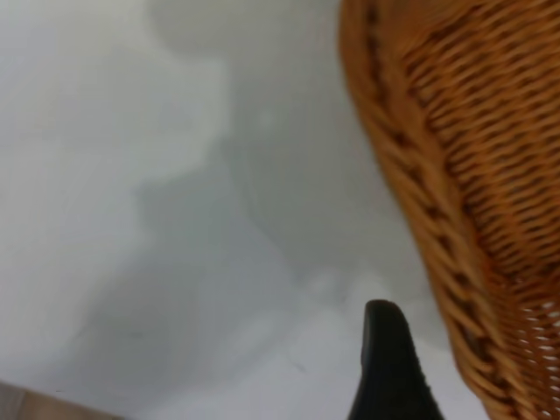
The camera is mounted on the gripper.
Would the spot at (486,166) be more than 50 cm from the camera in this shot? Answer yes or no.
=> No.
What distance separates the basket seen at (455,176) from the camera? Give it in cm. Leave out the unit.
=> 24.1
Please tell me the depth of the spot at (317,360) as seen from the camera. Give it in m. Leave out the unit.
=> 0.273
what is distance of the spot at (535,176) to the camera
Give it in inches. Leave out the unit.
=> 9.5
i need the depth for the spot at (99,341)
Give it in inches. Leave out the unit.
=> 10.3
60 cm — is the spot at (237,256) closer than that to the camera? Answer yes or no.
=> Yes.
